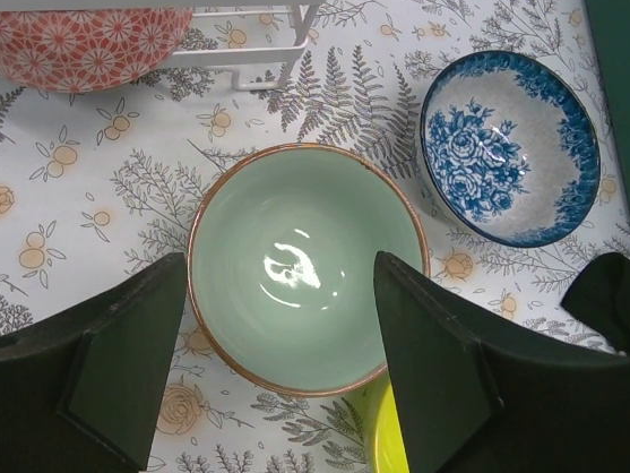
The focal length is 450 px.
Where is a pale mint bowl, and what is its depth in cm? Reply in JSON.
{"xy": [291, 226], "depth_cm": 25.3}
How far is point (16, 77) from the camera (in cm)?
19.7
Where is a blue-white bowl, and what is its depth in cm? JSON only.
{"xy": [507, 155], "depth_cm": 30.2}
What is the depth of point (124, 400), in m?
0.094
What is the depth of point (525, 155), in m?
0.297
